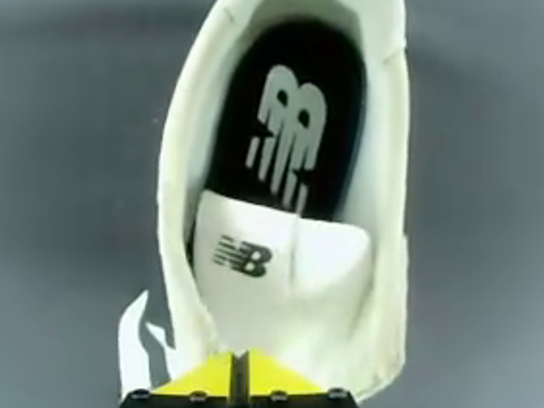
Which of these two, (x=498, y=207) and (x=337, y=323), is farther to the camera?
(x=498, y=207)

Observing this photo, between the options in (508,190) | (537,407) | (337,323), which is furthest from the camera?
(537,407)

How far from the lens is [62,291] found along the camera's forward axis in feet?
0.654

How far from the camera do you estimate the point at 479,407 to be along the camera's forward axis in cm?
23.1

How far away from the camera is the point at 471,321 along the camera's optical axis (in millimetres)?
224

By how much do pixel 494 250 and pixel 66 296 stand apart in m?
0.249

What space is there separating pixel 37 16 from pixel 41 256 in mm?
136

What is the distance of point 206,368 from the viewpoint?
10.5 cm

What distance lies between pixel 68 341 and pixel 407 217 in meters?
0.201

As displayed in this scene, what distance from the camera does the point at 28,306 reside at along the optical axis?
0.650 ft

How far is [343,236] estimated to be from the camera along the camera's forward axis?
0.123 meters

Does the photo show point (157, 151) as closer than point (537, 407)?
Yes

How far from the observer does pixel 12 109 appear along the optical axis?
18.8 centimetres

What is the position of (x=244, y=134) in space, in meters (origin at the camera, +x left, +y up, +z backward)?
(0.011, 0.029, -0.166)

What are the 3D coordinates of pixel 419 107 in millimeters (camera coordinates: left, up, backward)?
(-81, 52, -209)

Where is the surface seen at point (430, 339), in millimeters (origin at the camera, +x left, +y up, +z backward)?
(-95, -80, -222)

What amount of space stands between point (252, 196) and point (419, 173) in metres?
0.099

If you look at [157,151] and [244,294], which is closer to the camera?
[244,294]

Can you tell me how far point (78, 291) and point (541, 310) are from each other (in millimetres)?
292

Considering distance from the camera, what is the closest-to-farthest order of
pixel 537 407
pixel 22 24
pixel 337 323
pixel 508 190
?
1. pixel 337 323
2. pixel 22 24
3. pixel 508 190
4. pixel 537 407

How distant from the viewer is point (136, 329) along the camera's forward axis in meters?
0.198

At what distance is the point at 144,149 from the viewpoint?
0.197m

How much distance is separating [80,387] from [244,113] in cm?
18.3
